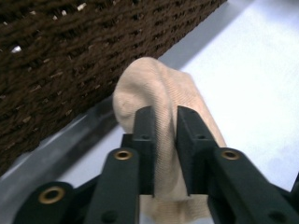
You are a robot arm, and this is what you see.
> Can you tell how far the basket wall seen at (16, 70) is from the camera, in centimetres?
8.9 centimeters
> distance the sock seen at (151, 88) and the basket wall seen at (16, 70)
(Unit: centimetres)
6.3 centimeters
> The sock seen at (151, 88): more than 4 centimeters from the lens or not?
yes
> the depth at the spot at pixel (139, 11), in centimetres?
13.3 centimeters
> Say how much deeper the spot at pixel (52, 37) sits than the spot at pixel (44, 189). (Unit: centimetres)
3.6 centimeters
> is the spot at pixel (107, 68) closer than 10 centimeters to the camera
no
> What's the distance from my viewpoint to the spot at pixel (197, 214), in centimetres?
9.9 centimeters
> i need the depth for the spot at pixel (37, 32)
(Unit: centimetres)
8.7 centimeters
